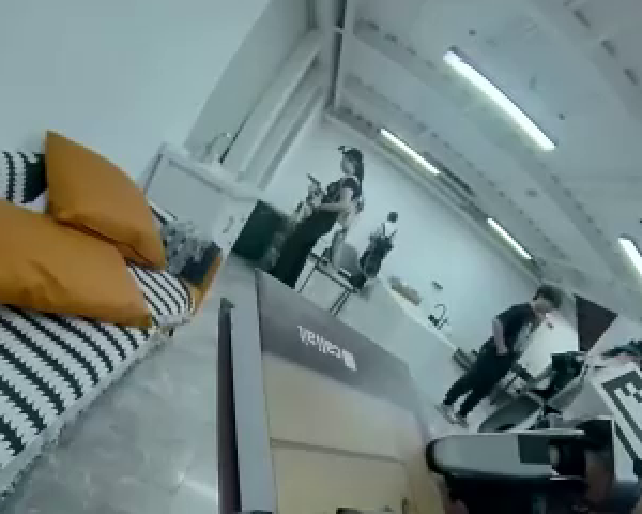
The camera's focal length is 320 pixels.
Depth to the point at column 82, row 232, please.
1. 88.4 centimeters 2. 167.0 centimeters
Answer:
1.
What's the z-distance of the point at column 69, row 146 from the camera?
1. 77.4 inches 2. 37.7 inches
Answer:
2.
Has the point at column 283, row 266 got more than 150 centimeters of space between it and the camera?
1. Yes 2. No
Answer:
1.
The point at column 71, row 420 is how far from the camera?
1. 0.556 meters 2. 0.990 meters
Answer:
1.
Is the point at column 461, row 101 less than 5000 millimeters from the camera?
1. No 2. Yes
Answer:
2.
